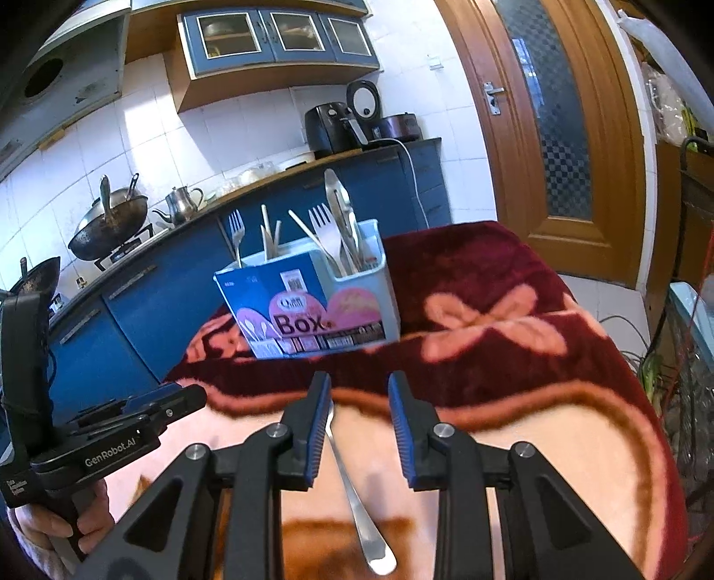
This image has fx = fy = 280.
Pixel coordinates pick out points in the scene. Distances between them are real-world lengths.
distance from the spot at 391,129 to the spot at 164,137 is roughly 1089 millimetres
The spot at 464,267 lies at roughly 362 millimetres from the camera.
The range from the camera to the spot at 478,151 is 1166 millimetres.
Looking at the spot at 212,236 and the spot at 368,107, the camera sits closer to the spot at 212,236.
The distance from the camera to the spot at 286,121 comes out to 1163 millimetres.
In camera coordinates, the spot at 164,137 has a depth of 779 millimetres.
